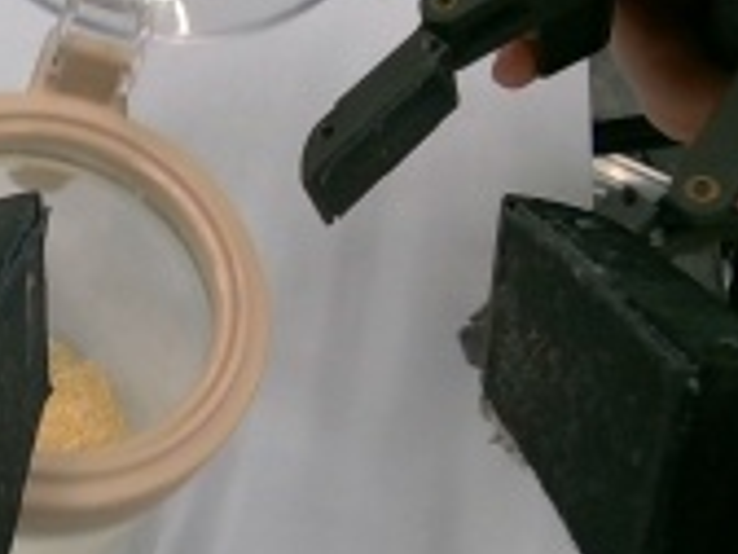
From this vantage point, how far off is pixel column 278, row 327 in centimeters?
28.5 cm
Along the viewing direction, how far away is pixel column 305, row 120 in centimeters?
33.0 cm
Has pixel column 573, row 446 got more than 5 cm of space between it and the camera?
Yes
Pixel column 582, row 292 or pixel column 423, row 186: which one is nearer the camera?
Pixel column 582, row 292
